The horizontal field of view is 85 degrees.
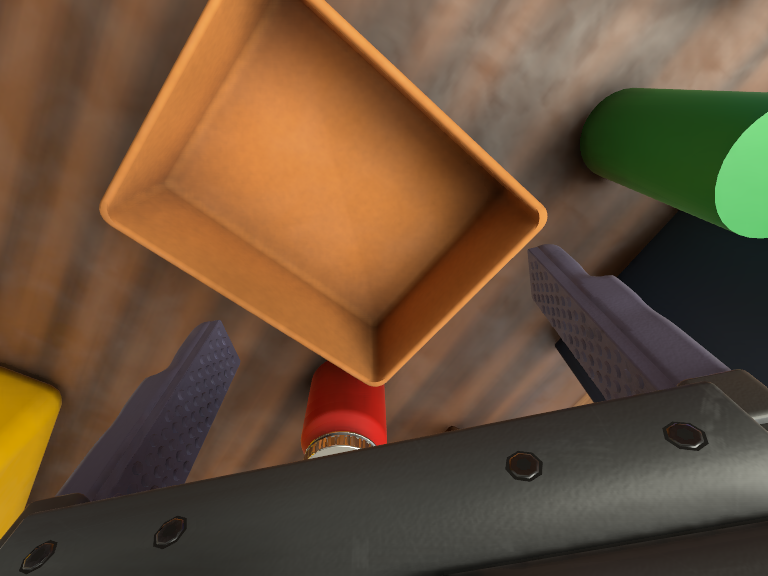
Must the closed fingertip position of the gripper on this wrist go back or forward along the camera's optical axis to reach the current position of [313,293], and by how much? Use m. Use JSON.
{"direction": "forward", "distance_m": 0.170}

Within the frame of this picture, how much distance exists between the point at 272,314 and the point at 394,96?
6.38 inches

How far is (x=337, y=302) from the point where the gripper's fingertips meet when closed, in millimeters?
188

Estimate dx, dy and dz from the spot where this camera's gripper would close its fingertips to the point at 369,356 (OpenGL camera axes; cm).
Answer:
(-0.8, -4.3, -15.6)

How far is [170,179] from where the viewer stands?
29.3 centimetres

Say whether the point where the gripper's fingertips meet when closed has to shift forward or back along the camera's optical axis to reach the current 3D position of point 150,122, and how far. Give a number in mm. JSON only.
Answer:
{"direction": "forward", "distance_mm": 56}

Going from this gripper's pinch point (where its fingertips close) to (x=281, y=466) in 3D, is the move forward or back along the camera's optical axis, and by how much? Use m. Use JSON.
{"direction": "back", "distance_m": 0.087}

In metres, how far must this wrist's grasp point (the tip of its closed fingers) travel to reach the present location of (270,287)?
0.154

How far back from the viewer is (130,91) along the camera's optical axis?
273 millimetres

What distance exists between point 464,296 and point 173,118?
0.634ft

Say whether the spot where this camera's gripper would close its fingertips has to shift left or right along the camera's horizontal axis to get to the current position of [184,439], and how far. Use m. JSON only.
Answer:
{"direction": "left", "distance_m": 0.052}

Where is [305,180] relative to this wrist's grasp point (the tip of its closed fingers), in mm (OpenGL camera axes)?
(-53, 83, -145)

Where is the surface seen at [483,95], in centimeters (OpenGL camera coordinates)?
(6.7, 12.9, -28.1)

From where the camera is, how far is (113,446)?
0.328 feet

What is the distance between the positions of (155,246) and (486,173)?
21.8 cm

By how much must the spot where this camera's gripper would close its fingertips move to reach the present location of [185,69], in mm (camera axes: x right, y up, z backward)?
(-92, 112, -48)

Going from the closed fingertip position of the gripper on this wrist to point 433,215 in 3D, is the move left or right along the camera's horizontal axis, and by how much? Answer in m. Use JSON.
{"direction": "right", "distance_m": 0.040}

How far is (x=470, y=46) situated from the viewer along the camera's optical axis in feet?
0.879

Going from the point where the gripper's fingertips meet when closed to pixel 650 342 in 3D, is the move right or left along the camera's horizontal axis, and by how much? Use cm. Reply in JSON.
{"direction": "right", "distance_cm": 5.9}

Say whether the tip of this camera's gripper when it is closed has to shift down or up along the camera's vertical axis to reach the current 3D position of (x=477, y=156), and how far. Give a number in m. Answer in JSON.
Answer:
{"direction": "up", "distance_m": 0.077}
